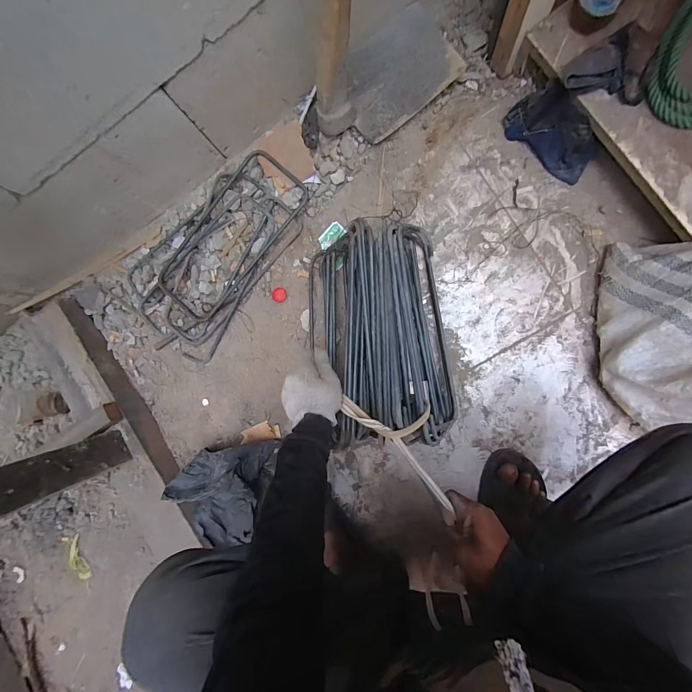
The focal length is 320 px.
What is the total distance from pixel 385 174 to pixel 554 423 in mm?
565

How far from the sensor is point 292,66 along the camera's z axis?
572mm

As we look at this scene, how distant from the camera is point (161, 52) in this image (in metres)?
0.462

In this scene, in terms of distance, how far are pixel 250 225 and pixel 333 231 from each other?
18.7 centimetres

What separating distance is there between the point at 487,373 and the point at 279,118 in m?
0.653

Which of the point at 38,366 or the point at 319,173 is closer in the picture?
the point at 319,173

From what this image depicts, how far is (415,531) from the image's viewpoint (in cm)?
61.7

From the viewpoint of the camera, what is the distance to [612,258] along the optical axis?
547 mm

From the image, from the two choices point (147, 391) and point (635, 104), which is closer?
point (635, 104)

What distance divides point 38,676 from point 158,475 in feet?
2.145

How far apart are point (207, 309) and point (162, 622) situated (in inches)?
19.74

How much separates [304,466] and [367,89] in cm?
68.0

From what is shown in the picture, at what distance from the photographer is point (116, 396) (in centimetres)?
68.0

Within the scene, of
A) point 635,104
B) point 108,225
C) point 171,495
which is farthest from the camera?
point 108,225

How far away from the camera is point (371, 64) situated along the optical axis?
613mm

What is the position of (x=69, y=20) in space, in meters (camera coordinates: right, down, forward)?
(-0.336, -0.395, 0.392)

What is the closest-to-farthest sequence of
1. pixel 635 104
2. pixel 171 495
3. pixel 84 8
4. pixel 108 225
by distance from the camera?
pixel 84 8
pixel 635 104
pixel 171 495
pixel 108 225

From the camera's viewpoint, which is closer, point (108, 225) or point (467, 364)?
point (467, 364)

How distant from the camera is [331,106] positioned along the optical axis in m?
0.561

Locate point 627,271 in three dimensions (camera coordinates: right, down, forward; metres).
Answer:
(0.457, -0.121, 0.525)

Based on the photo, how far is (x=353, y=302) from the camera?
535mm

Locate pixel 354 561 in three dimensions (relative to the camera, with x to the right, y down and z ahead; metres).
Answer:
(0.016, 0.416, 0.623)

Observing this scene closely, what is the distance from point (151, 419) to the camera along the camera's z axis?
718mm
